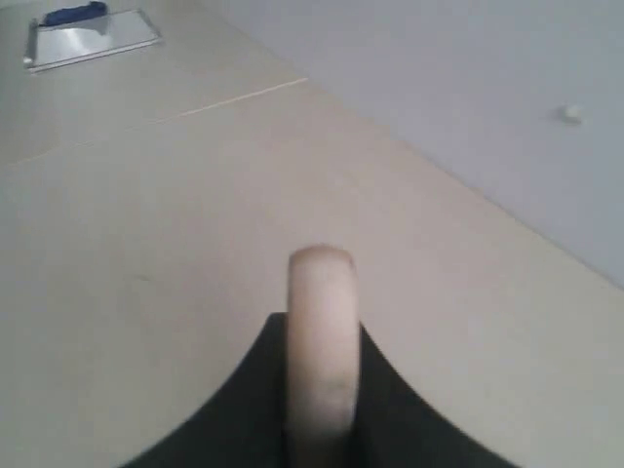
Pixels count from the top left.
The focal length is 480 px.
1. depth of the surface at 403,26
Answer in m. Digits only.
0.544
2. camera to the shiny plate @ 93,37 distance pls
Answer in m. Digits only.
1.213
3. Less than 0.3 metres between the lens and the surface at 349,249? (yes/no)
No.
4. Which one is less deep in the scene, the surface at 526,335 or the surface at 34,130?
surface at 526,335
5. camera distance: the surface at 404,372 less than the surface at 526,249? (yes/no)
Yes.
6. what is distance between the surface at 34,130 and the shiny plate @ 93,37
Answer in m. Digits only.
0.516
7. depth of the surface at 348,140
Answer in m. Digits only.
0.661
